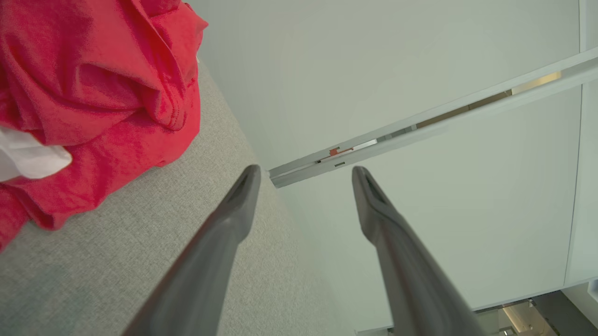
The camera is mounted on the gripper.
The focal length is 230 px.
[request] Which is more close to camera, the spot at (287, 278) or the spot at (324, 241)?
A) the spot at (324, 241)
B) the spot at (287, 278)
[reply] B
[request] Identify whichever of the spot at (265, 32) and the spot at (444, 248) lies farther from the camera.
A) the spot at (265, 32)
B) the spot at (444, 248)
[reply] B
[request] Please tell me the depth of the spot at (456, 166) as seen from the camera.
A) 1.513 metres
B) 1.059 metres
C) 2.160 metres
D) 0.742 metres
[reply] D
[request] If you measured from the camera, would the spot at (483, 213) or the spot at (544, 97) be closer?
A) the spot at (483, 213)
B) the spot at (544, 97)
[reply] B
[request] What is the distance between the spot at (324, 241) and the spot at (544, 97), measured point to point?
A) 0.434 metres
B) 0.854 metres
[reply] B
